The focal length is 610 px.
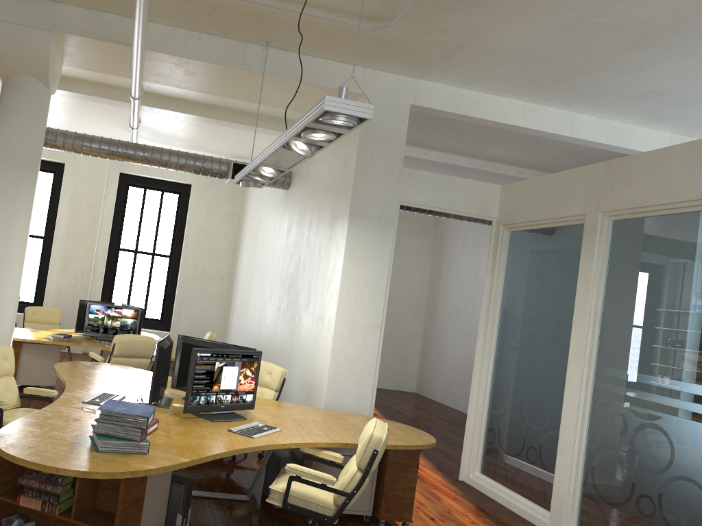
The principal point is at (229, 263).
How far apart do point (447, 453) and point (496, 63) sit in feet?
16.6

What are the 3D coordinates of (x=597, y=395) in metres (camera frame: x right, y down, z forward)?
(3.21, 1.16, 5.30)

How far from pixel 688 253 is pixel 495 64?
263cm

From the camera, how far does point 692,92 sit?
6211 mm

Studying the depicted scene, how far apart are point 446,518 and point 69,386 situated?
359 centimetres

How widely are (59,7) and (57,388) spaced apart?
3933 mm

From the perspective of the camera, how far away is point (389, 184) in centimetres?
680

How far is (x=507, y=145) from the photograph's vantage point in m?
8.90

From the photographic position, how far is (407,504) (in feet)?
16.5

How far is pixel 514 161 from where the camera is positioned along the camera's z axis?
9723 millimetres

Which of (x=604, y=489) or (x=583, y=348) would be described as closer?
(x=604, y=489)

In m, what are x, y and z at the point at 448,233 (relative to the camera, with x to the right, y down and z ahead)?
(4.95, -0.67, 13.74)

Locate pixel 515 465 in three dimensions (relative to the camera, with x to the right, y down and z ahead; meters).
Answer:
(2.92, 2.07, 6.21)

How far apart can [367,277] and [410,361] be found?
26.9ft

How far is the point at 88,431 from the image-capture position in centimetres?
393

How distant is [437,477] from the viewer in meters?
6.91

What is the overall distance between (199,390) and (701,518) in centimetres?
365

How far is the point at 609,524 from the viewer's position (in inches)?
196

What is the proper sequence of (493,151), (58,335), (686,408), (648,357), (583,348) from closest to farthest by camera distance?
(686,408), (648,357), (583,348), (58,335), (493,151)

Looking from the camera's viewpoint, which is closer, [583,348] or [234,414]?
[234,414]

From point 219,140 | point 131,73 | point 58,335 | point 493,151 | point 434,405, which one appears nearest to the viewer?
point 131,73

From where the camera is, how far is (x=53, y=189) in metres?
13.2

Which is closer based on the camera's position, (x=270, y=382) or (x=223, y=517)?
(x=223, y=517)
